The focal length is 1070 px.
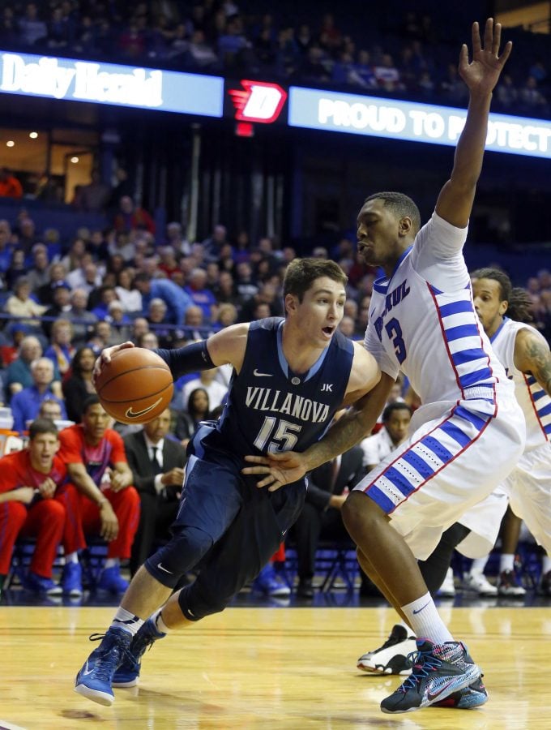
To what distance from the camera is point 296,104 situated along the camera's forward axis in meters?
17.5

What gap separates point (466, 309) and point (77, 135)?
1692cm

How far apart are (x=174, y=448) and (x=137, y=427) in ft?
2.64

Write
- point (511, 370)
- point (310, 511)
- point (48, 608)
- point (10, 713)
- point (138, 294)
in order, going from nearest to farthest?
point (10, 713) → point (511, 370) → point (48, 608) → point (310, 511) → point (138, 294)

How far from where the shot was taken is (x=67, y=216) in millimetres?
17375

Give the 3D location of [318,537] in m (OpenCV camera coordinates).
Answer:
(0.33, 1.32, 8.23)

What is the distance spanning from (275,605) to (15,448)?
226 cm

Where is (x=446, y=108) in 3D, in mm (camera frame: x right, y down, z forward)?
(2954, -4441, 18562)

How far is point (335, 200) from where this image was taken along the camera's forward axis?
22219mm

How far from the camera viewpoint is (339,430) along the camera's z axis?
419 centimetres

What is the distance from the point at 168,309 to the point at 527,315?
768 cm

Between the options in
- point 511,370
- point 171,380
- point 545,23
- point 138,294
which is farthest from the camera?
point 545,23

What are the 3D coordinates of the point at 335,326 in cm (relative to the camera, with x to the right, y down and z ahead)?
(22, -14, 397)

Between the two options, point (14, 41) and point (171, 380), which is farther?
point (14, 41)

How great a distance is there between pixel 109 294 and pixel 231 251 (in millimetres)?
5198

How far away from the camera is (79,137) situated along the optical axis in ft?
65.1

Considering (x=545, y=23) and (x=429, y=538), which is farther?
(x=545, y=23)

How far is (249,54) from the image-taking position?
17625mm

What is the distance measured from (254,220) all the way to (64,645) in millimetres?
16368

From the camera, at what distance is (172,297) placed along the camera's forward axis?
12883mm

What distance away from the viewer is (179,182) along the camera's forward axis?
66.3 feet

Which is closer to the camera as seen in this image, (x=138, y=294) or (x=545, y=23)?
(x=138, y=294)

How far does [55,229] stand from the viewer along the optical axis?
52.6 ft
